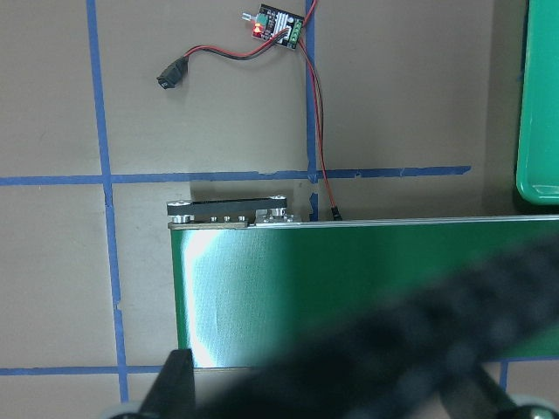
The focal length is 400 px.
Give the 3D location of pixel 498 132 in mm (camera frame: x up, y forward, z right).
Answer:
(91, 468, 250)

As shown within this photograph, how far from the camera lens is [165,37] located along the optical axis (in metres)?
0.45

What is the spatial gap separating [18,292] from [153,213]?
7.72 inches

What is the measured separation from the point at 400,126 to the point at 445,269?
16.9 centimetres

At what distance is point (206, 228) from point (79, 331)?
238mm

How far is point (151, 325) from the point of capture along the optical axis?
50.2 centimetres

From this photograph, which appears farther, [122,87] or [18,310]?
[18,310]

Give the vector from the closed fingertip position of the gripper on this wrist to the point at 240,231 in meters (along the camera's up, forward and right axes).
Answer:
(0.036, 0.251, -0.054)

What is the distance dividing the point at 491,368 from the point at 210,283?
0.37 metres

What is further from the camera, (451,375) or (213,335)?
(213,335)

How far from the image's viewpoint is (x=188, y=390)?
0.14m

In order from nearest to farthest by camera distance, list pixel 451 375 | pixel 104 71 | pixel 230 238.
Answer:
pixel 451 375
pixel 230 238
pixel 104 71

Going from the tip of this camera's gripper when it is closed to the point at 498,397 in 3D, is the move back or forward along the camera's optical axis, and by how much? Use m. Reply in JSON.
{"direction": "back", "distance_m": 0.051}

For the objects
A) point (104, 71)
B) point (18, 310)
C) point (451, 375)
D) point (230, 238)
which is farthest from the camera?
point (18, 310)

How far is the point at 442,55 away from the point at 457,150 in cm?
10.9

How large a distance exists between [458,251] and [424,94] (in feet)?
0.60

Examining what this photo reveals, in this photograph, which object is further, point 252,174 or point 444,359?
point 252,174

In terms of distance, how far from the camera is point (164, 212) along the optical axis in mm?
481

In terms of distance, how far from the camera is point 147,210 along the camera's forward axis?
481mm

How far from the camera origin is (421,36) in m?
0.45

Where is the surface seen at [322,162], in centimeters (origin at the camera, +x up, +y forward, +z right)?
(5.7, 47.3, 4.8)

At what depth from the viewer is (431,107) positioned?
46.5cm

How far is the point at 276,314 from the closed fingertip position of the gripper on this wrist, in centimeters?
26.9

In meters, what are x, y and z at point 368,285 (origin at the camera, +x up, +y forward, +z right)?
(-0.077, 0.418, 0.089)

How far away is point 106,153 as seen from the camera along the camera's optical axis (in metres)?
0.47

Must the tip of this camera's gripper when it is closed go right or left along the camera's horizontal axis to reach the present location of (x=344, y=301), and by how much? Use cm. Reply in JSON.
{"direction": "right", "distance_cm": 5.3}

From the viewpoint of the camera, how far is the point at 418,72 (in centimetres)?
45.9
